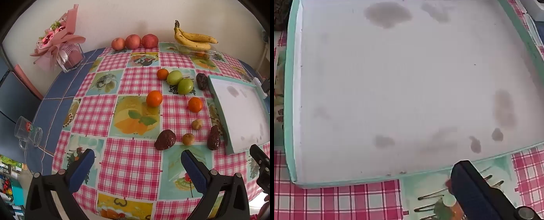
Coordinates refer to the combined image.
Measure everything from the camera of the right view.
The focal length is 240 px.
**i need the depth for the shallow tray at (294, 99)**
The camera is 20.7 centimetres from the shallow tray at (294, 99).

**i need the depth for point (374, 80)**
The camera is 24.0 centimetres from point (374, 80).

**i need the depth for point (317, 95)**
The camera is 22.0 centimetres from point (317, 95).

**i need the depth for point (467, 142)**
The camera is 23.2 centimetres from point (467, 142).

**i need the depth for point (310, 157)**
The camera is 19.4 centimetres from point (310, 157).

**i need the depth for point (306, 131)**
The camera is 20.3 centimetres from point (306, 131).

